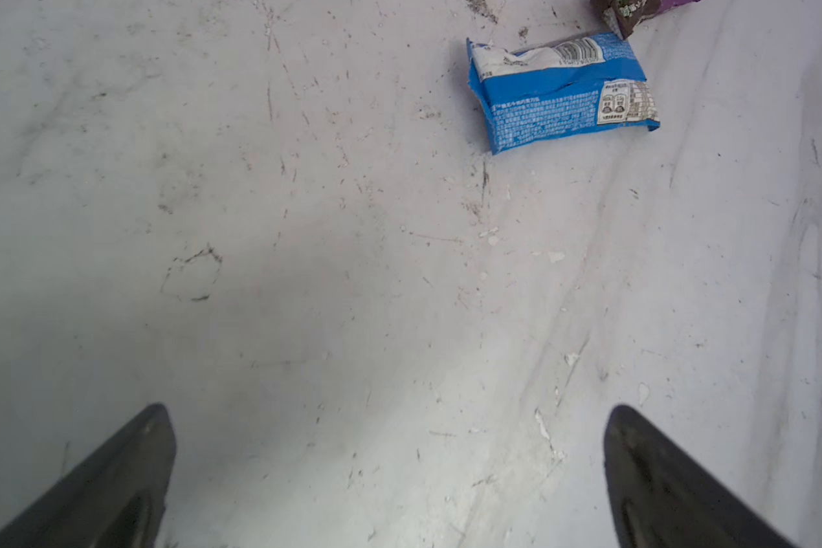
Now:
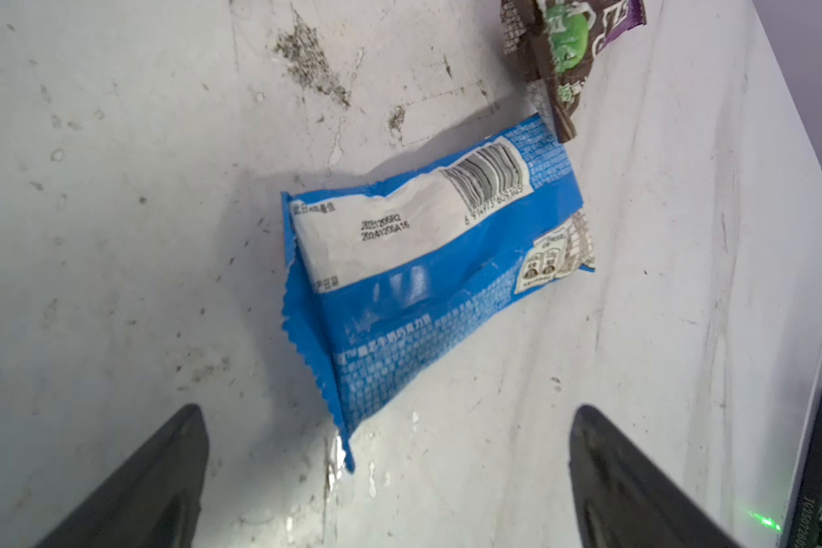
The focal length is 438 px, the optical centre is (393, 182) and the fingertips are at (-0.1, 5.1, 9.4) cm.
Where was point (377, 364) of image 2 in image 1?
[511, 114]
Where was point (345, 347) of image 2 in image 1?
[495, 102]
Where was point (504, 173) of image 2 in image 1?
[586, 50]
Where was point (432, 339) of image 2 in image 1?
[540, 112]
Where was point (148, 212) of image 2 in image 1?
[410, 50]
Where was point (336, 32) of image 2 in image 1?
out of view
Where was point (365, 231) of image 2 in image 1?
[505, 61]
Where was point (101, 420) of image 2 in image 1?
[392, 119]
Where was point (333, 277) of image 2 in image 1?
[489, 72]
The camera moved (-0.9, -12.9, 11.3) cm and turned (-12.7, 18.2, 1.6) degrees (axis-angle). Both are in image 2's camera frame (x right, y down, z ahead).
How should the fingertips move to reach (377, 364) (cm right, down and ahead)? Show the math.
Match in image 1: (511, 114)
Lens distortion: small
With the camera's turn undone = (511, 114) rotated by (12.7, -18.2, -1.6) degrees = (368, 11)
Shift in y = 11 − 364 = -353 px
Pixels from centre = 11 − 182 = -171 px
Depth = (focal length × move down − pixels from centre × move ahead) ÷ shift = (438 × (-12.9) − (-171) × 11.3) ÷ (-353) = (-5650.2 − (-1932.3)) ÷ (-353) = -3717.9 ÷ (-353) = 10.5 cm
Right of the camera ≈ -0.4 cm
Down from the camera ≈ 4.1 cm
Offset = (right, down, depth) − fingertips = (-0.4, 4.1, 10.5) − (-0.1, 5.1, 9.4) = (-0.3, -1.0, 1.1) cm
Between the fingers? maybe
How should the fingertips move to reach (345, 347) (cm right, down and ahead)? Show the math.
Match in image 1: (495, 102)
Lens distortion: small
With the camera's turn undone = (495, 102) rotated by (12.7, -18.2, -1.6) degrees = (352, -3)
Shift in y = -3 − 347 = -350 px
Pixels from centre = -3 − 182 = -185 px
Depth = (focal length × move down − pixels from centre × move ahead) ÷ shift = (438 × (-12.9) − (-185) × 11.3) ÷ (-350) = (-5650.2 − (-2090.5)) ÷ (-350) = -3559.7 ÷ (-350) = 10.2 cm
Right of the camera ≈ -1.1 cm
Down from the camera ≈ 3.6 cm
Offset = (right, down, depth) − fingertips = (-1.1, 3.6, 10.2) − (-0.1, 5.1, 9.4) = (-1.0, -1.5, 0.8) cm
Between the fingers? maybe
